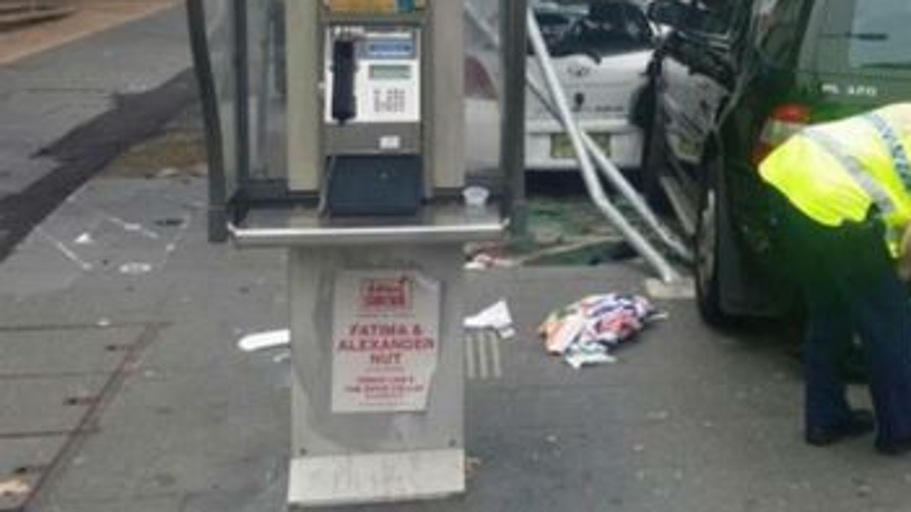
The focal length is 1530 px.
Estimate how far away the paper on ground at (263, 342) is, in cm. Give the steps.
Edges: (236, 345), (289, 336)
Real span ≈ 21.9 cm
Span in the image = √((289 − 236)² + (345 − 336)²) = 54 px
Depth = focal length × real span ÷ span in the image = 1530 × 21.9 ÷ 54 = 620.5 cm
